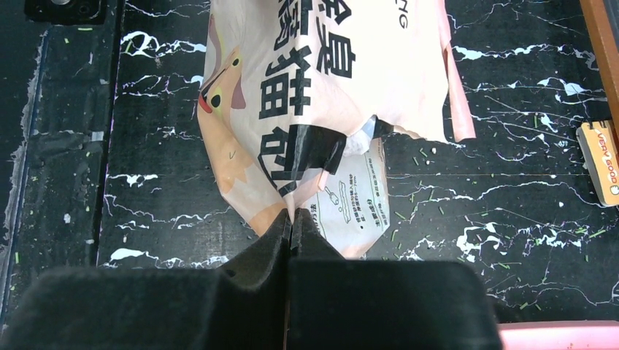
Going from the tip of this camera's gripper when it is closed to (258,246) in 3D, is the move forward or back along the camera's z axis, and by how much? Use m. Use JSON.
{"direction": "back", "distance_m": 0.053}

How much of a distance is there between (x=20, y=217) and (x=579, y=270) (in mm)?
489

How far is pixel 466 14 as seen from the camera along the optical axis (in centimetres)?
32.8

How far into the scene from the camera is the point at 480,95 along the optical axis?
12.14 inches

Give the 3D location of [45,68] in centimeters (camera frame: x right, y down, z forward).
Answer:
(-24.8, -10.4, 29.4)

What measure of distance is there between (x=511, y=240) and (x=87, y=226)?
0.372 metres

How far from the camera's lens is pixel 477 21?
0.326 meters

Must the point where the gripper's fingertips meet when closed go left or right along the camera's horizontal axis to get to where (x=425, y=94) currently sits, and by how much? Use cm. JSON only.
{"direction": "right", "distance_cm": 6.8}

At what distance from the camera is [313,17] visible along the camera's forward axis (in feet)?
0.404

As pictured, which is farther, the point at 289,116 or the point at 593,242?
the point at 593,242

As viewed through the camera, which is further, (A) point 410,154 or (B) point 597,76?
(B) point 597,76

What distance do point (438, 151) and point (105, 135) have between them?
30.6cm

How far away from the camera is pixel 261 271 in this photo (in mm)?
77

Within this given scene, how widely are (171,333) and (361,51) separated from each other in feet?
0.441

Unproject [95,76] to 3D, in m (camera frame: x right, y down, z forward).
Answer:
(-0.203, -0.096, 0.296)

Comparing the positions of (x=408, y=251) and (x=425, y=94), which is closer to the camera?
(x=425, y=94)

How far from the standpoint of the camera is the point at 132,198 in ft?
0.893

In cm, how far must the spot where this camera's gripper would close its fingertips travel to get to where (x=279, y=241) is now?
4.8

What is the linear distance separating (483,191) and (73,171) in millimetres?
369

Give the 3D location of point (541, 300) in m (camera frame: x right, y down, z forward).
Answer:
(0.201, 0.107, 0.272)

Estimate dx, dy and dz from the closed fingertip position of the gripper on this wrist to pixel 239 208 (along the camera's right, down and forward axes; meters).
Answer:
(-0.032, 0.000, 0.029)

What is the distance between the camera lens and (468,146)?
11.71 inches

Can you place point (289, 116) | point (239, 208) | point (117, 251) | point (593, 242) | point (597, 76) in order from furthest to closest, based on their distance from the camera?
1. point (597, 76)
2. point (593, 242)
3. point (117, 251)
4. point (239, 208)
5. point (289, 116)

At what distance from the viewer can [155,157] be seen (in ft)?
0.921

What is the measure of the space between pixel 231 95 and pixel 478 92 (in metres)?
0.258

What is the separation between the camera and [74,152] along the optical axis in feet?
0.919

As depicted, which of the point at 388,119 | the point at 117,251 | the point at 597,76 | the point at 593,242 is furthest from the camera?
the point at 597,76
